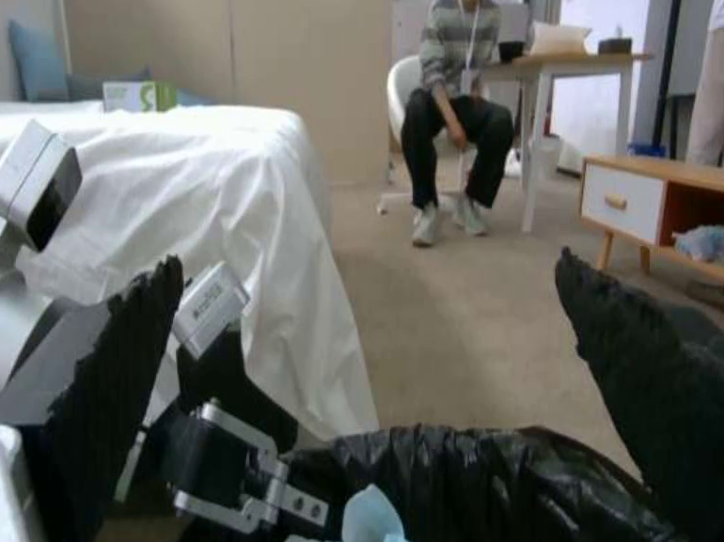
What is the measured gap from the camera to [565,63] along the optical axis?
2.617 meters

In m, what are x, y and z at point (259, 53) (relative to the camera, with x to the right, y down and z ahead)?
(-0.877, -1.387, 3.839)

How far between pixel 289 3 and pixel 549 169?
260.5 centimetres

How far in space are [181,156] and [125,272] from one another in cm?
14.6

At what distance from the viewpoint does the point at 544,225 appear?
9.438 ft

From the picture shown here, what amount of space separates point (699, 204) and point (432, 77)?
4.071 ft

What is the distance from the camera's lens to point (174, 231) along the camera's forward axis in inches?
24.51

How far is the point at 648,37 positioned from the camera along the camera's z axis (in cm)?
350.6

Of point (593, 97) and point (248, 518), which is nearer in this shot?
point (248, 518)

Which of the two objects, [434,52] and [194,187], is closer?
[194,187]

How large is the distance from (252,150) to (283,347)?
8.71 inches

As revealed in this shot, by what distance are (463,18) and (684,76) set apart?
2.101 metres

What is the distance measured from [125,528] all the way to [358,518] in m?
0.740

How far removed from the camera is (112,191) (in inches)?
24.40

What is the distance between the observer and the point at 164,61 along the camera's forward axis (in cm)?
378.7

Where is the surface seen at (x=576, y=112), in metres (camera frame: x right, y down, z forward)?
(1.921, -1.075, 4.247)

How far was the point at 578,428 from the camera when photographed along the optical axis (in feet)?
3.704

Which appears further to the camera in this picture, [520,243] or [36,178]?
[520,243]

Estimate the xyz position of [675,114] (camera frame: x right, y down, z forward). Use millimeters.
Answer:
(2404, -907, 3671)

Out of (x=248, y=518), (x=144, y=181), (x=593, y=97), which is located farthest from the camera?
(x=593, y=97)

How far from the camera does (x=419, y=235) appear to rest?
7.791 ft

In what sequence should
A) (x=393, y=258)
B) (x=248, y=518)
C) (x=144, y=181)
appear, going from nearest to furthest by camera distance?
1. (x=248, y=518)
2. (x=144, y=181)
3. (x=393, y=258)

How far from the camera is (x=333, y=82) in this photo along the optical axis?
12.882 ft
